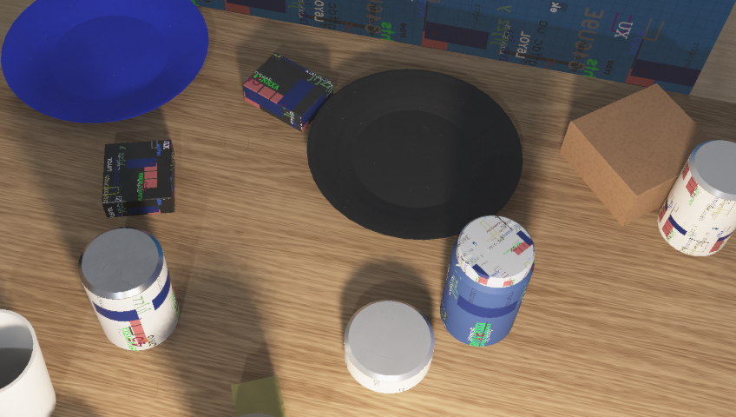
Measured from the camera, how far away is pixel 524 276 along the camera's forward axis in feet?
2.572

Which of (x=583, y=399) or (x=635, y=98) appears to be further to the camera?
(x=635, y=98)

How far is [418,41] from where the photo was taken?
1.445m

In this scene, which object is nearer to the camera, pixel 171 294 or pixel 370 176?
pixel 171 294

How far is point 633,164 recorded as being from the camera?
3.082 ft

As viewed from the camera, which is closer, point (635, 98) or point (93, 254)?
point (93, 254)

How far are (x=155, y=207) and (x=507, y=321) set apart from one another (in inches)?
14.96

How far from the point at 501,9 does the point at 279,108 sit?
49.7 centimetres

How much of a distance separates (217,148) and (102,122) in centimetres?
12.7

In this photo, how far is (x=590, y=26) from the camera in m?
1.346

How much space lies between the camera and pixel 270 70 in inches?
40.60

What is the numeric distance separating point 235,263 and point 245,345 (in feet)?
0.304

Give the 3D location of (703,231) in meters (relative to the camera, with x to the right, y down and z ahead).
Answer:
(0.337, 0.023, 0.902)

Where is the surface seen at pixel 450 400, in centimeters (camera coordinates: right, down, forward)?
(7.7, 18.0, 84.2)

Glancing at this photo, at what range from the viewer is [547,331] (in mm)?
887

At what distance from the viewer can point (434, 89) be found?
3.424ft

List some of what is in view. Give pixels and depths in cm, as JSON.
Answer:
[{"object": "plate", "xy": [414, 154], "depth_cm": 100.1}, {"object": "box", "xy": [138, 178], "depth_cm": 93.9}, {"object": "can", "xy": [129, 287], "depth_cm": 77.2}]

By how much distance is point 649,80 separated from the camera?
1.408m
